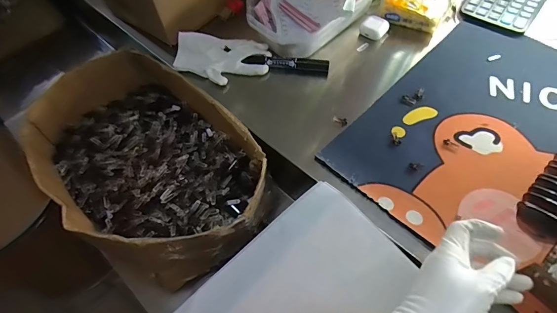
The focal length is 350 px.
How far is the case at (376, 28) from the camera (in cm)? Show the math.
Edges: (362, 22), (385, 34)
Physical size ≈ 4.8 cm
Size in pixels = √((385 − 362)² + (34 − 22)²) = 26 px
Depth = focal length × physical size / size in pixels = 350 × 4.8 / 26 = 64.6 cm
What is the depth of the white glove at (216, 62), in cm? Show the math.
Edges: (176, 54), (269, 67)
Physical size ≈ 16.9 cm
Size in pixels = √((269 − 176)² + (67 − 54)²) = 94 px
Depth = focal length × physical size / size in pixels = 350 × 16.9 / 94 = 62.9 cm
